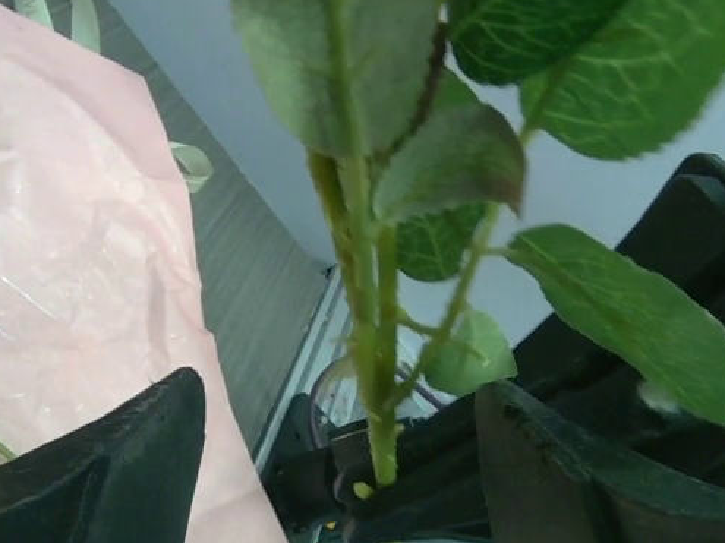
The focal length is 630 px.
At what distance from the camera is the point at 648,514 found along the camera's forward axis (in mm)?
62

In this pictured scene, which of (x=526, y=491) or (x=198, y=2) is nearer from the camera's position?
(x=526, y=491)

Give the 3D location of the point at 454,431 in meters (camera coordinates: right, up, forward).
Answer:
(0.023, -0.041, 0.160)

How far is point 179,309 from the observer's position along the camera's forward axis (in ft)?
1.709

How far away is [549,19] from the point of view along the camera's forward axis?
0.247 ft

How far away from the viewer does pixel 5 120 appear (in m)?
0.451

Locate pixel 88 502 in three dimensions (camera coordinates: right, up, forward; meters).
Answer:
(-0.036, -0.030, 0.080)

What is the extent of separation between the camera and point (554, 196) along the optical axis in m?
0.684

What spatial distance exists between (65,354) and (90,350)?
0.020 meters

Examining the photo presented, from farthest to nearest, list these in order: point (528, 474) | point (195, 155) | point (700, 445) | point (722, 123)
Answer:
point (195, 155) > point (722, 123) > point (700, 445) > point (528, 474)

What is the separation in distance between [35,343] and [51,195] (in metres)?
0.117

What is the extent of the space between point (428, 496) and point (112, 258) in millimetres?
399

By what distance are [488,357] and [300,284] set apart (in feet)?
1.894

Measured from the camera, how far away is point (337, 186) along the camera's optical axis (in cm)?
8.9

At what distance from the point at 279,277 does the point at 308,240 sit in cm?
8.7

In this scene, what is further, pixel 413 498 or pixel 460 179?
pixel 413 498

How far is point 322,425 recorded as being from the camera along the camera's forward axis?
623 millimetres

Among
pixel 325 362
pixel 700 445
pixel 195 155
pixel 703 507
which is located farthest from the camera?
pixel 325 362

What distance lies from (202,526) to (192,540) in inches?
0.54

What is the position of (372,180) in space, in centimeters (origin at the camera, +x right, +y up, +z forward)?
(0.1, 1.2, 8.6)

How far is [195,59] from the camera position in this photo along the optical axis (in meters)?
0.655

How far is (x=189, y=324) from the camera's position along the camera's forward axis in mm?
523

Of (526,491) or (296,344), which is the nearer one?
(526,491)
